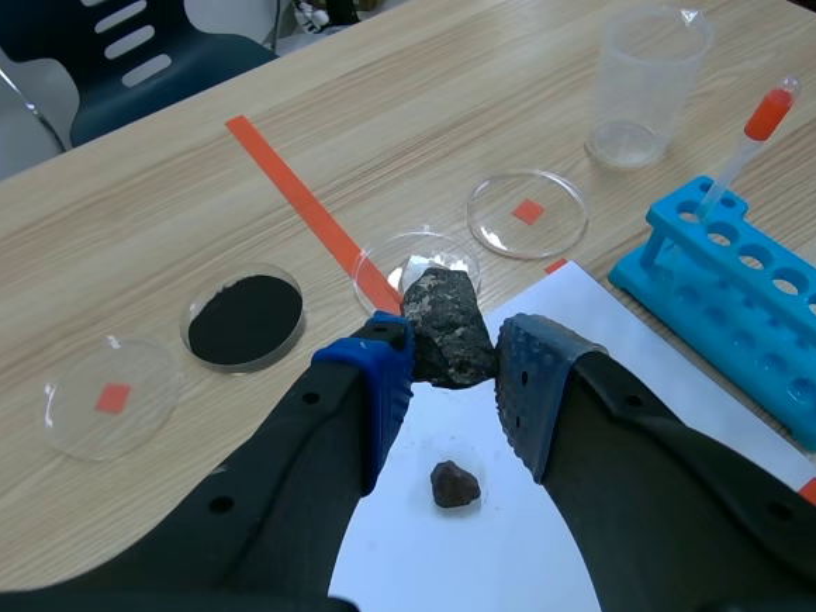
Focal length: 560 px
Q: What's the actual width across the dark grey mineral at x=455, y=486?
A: Roughly 2.4 cm.
